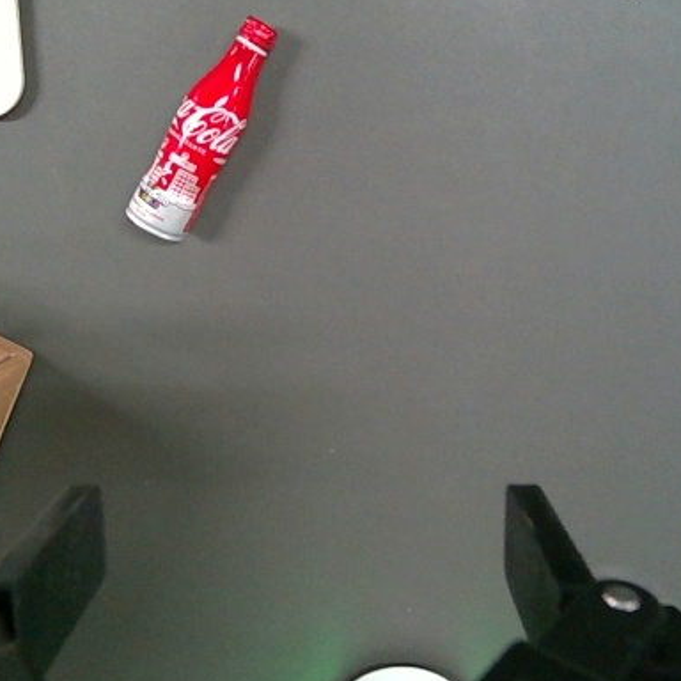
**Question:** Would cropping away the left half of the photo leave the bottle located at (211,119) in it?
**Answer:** no

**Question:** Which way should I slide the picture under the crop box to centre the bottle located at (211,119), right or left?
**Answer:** right

